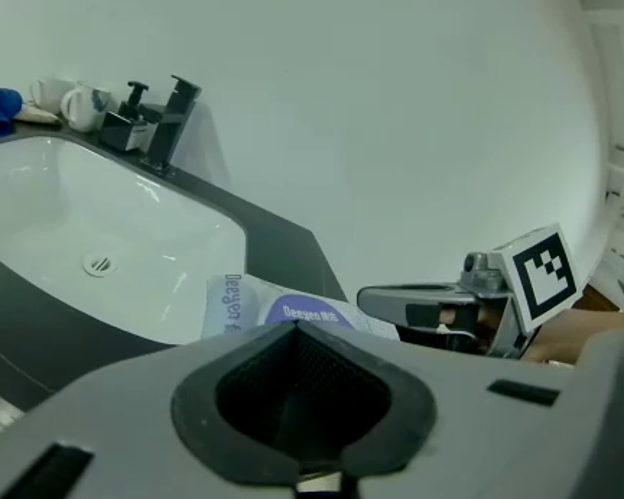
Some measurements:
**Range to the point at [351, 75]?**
398 mm or so.

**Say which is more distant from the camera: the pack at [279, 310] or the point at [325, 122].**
My answer is the point at [325, 122].

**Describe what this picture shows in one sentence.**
A wrist or gripper camera looks over a white sink set in a dark countertop with a black faucet, a dispenser and white mugs, while a white and purple package labelled "Deeyeo" sits near the gripper and another hand-held gripper with a black-and-white square marker reaches in from the right.

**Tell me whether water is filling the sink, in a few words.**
No, it isn't.

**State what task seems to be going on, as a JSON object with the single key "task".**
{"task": "handling a white and purple package beside a sink with two grippers"}

